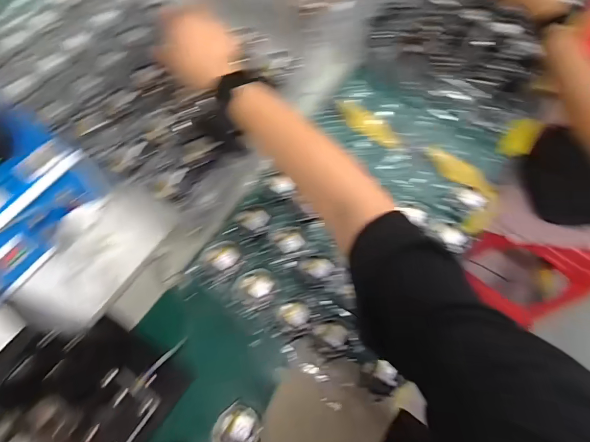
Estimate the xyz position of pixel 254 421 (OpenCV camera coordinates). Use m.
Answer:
(-0.043, 0.211, 0.392)

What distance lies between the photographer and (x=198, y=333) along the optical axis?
457 millimetres

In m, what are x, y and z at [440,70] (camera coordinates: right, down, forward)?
(0.230, -0.239, 0.607)

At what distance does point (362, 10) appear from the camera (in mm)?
592

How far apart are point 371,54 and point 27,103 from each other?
0.505m

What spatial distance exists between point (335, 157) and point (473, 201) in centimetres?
29.0

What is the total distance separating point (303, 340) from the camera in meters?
0.456

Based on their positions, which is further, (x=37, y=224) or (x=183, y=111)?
(x=183, y=111)

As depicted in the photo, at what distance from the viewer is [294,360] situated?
447mm

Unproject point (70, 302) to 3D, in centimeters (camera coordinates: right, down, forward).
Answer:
(-26.3, 9.6, 42.6)

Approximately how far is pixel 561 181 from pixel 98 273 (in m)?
0.858

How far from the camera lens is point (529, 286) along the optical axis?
121.8cm

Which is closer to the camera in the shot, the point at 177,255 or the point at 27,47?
the point at 177,255

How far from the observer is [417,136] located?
1.956 feet

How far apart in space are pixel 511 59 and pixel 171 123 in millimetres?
523

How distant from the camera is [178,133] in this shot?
478mm

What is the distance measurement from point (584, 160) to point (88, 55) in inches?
33.65

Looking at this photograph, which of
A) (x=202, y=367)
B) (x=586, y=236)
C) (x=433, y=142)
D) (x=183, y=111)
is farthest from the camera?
(x=586, y=236)

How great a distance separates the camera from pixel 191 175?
0.458m

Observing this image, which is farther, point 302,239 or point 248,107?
point 302,239

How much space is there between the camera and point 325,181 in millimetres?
345

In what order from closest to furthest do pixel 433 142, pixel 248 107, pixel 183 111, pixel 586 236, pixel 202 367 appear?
1. pixel 248 107
2. pixel 202 367
3. pixel 183 111
4. pixel 433 142
5. pixel 586 236

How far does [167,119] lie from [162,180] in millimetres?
93
